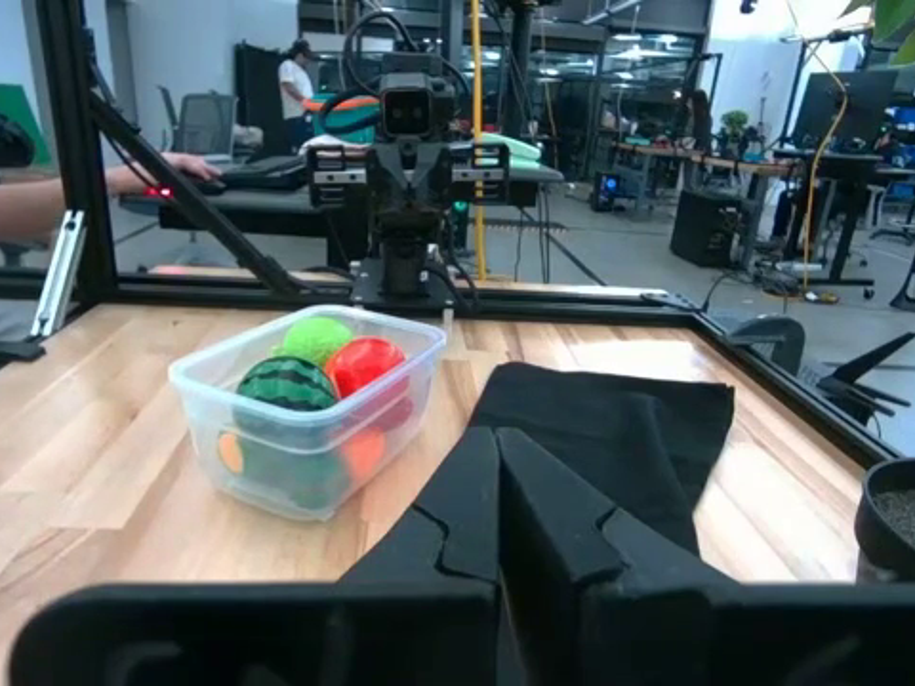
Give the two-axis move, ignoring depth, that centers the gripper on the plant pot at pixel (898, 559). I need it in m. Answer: 0.167m to the right, then 0.106m down
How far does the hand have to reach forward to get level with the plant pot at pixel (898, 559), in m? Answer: 0.101m
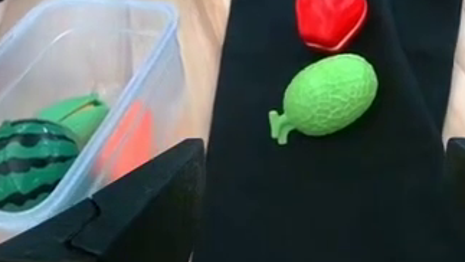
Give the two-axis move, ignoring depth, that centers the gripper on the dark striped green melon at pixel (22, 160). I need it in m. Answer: 0.156m to the left, then 0.075m down
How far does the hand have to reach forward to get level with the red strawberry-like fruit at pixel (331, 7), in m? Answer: 0.266m
